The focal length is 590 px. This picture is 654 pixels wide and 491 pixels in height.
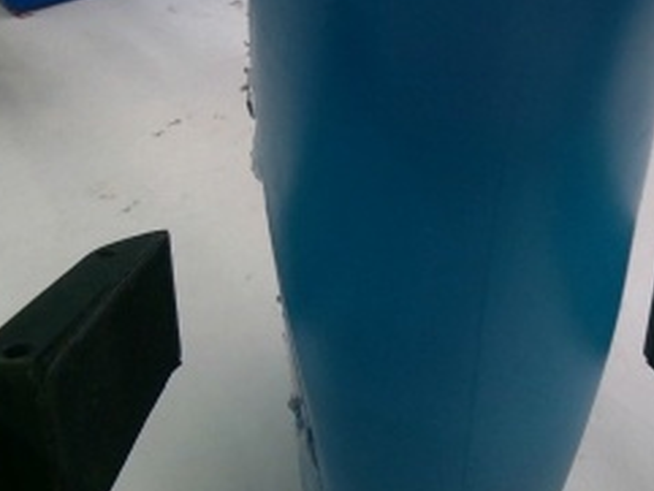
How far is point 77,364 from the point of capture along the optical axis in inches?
2.77

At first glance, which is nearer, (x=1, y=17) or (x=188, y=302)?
(x=188, y=302)

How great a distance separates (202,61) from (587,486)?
0.894 ft

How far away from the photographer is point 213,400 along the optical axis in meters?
0.169

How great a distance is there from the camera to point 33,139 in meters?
0.274

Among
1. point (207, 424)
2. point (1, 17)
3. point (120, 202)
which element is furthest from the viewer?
point (1, 17)

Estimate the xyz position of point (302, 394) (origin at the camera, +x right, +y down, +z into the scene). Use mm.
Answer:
(-3, 21, 84)

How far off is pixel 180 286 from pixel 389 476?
0.138 metres

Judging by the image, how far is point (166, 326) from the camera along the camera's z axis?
97mm

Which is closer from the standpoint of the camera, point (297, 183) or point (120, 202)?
point (297, 183)

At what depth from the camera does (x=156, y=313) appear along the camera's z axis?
9.2 centimetres

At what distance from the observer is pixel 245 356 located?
0.179 meters

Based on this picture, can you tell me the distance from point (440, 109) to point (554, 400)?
1.68 inches

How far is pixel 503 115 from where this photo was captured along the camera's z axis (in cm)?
4.5

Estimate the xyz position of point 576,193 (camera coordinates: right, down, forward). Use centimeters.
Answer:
(2.2, -0.5, 5.1)

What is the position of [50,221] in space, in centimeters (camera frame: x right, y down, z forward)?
(-10.5, -1.0, 23.0)

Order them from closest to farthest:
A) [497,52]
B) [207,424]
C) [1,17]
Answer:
[497,52], [207,424], [1,17]

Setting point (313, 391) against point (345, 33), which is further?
point (313, 391)

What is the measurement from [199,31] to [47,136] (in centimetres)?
12.1

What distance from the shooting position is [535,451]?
75 millimetres

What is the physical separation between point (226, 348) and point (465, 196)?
0.467 feet

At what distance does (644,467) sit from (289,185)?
133 millimetres

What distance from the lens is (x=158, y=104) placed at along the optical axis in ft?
0.949
